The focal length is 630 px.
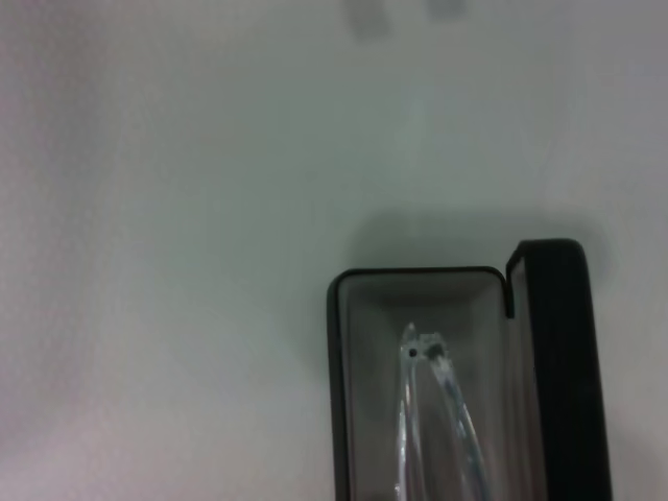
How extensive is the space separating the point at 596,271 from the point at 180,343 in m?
0.177

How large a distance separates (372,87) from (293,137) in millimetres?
40

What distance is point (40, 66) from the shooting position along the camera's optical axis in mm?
226

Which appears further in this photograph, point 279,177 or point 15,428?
point 279,177

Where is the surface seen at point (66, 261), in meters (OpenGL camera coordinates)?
(-0.096, -0.003, -0.222)

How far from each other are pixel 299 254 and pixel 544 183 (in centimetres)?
11.3

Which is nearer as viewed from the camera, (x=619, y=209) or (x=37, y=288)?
(x=37, y=288)

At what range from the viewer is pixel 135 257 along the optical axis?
229 mm

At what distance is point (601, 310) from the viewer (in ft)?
0.898

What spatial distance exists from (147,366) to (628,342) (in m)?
0.199

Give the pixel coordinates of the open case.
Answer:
[338, 396]

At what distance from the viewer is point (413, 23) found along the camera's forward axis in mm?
270

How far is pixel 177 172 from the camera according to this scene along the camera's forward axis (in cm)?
23.6

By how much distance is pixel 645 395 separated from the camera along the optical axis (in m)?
0.274

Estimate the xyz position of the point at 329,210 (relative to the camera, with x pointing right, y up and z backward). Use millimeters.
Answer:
(-5, 17, -250)

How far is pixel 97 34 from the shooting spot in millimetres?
233

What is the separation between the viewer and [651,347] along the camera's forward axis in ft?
0.910

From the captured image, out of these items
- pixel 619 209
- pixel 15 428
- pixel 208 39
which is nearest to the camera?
pixel 15 428

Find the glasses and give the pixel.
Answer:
[422,349]
